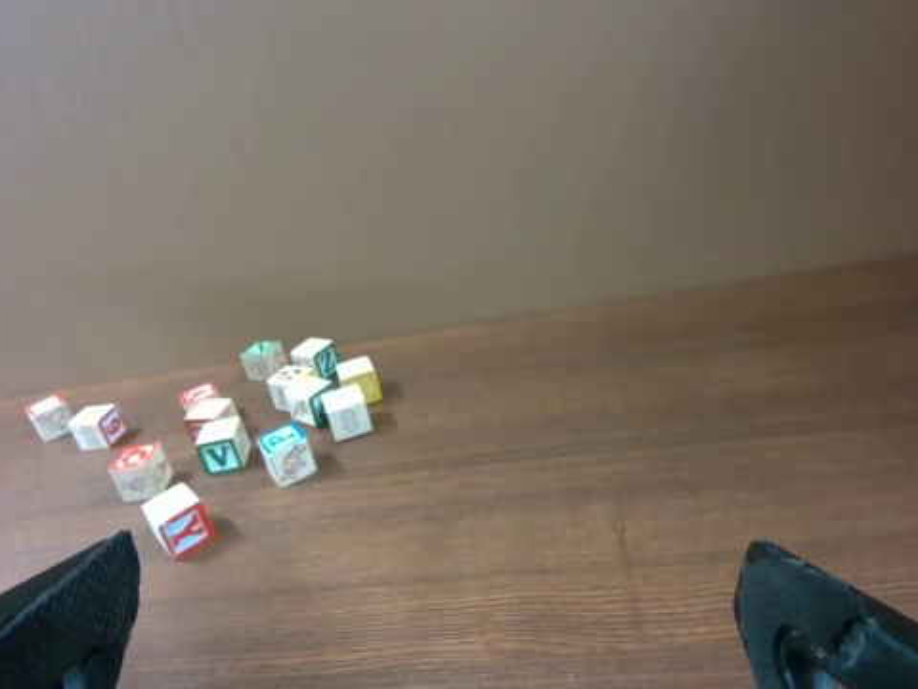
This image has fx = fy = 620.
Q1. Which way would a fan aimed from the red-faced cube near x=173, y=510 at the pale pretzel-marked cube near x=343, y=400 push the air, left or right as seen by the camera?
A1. Right

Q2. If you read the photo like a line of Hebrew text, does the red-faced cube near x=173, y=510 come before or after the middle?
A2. After

